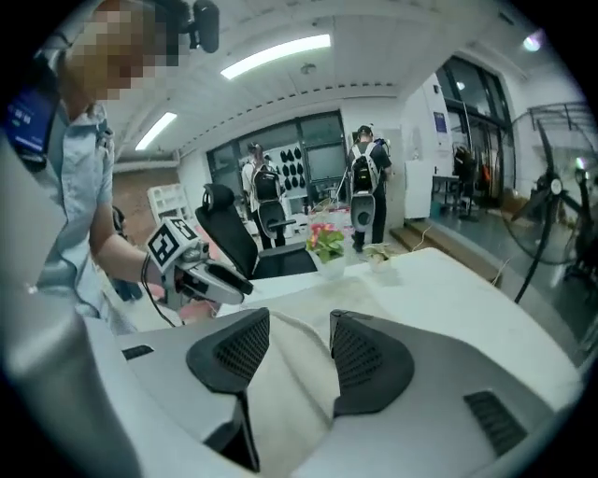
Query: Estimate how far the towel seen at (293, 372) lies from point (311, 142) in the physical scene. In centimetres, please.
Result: 350.9 centimeters
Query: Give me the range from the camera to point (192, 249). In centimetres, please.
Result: 21.8 centimeters
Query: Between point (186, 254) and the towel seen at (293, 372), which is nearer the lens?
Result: the towel seen at (293, 372)
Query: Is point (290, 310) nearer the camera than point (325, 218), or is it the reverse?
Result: point (290, 310)
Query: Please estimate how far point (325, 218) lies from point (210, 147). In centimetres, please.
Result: 348.6 centimeters
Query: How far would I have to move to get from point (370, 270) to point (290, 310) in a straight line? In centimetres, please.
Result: 24.8 centimeters
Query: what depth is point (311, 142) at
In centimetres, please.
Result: 272.0 centimeters
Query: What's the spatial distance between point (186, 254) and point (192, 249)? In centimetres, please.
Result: 2.2 centimeters
